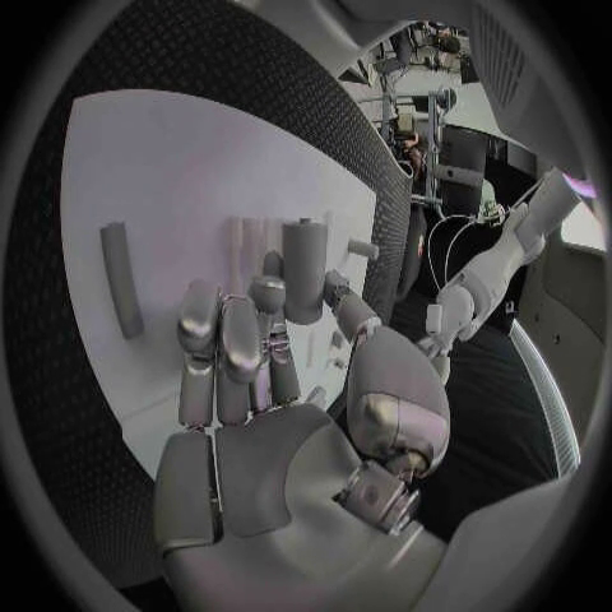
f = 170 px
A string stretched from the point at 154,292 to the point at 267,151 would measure 11.7 cm.
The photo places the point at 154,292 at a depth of 8.4 cm.
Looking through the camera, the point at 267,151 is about 11.4 cm away.
